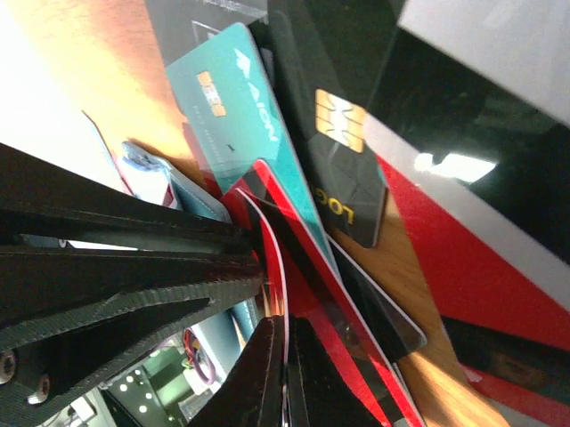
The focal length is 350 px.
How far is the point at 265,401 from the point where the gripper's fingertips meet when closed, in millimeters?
35

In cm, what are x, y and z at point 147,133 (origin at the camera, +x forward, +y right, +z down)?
(18.1, -7.0, -4.0)

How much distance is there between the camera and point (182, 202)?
15.3cm

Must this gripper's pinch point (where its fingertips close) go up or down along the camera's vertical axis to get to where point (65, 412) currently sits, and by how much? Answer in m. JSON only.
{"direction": "down", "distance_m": 0.456}

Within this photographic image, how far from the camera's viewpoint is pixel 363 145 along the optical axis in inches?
2.24

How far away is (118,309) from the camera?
0.255 ft

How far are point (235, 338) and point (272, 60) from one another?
16.4 centimetres

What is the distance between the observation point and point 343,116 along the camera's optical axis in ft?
0.188

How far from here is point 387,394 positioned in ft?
0.287

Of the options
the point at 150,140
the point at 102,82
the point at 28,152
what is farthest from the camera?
the point at 28,152

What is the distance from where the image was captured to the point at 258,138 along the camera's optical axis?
78 mm

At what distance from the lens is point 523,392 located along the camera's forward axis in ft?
0.179

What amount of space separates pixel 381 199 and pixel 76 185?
7.3 centimetres

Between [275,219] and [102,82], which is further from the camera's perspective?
[102,82]

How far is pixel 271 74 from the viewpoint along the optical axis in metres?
0.067

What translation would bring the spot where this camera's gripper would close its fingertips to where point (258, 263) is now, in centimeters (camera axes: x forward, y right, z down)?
(0.5, -0.7, -1.9)

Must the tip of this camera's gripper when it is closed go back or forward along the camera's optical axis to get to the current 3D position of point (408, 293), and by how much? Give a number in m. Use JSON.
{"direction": "back", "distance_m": 0.025}

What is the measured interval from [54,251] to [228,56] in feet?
0.180

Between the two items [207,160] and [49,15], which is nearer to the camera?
[207,160]

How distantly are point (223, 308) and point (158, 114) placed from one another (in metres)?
0.089

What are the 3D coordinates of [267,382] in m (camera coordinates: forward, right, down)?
(0.063, -0.003, 0.031)

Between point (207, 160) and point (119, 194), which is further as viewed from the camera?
point (207, 160)

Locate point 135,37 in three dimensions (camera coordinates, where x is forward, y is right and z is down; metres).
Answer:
(0.122, -0.052, -0.061)

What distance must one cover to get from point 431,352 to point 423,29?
0.210ft

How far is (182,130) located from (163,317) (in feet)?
0.228

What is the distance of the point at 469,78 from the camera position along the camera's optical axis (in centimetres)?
3.7

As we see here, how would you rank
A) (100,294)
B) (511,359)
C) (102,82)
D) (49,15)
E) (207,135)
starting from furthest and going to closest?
(49,15)
(102,82)
(207,135)
(100,294)
(511,359)
